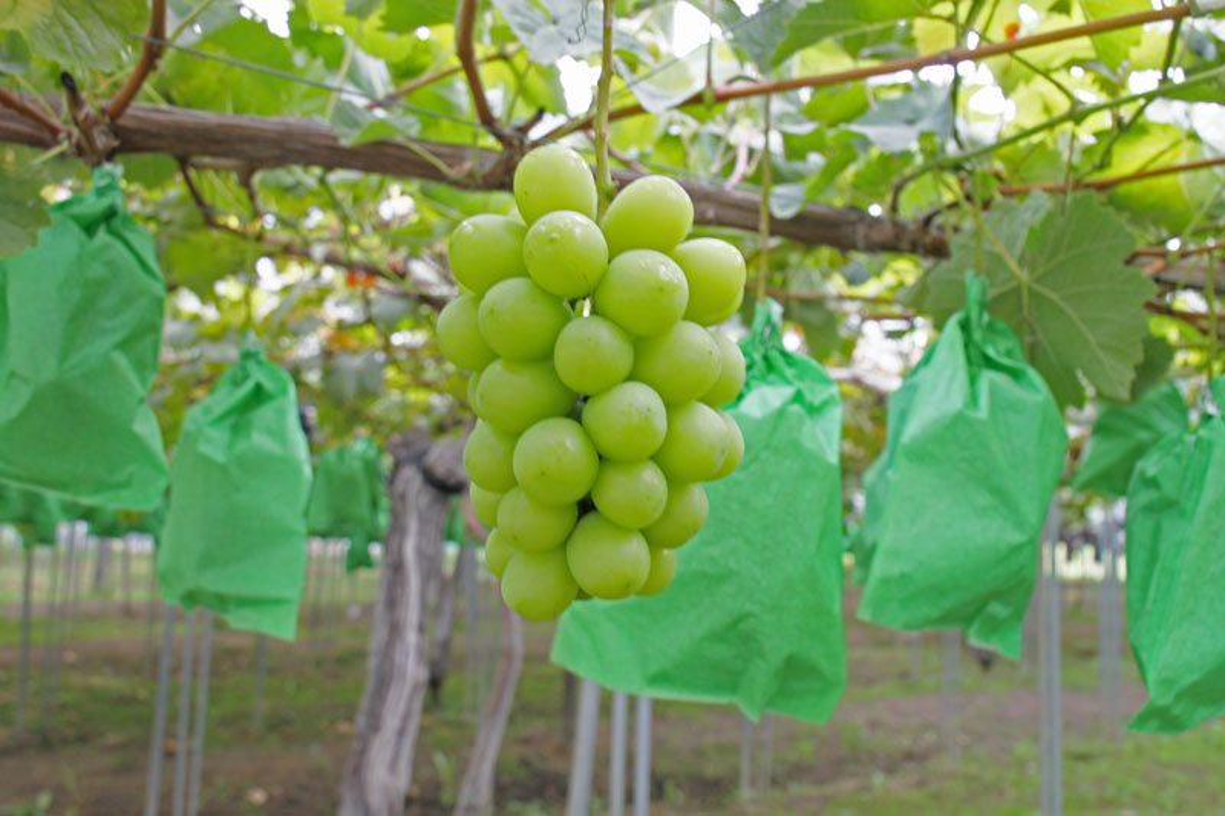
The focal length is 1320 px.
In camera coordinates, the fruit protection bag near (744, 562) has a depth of 750 mm.
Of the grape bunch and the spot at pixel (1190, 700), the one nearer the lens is the grape bunch.
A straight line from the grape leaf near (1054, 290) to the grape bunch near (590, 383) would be 489 mm long.
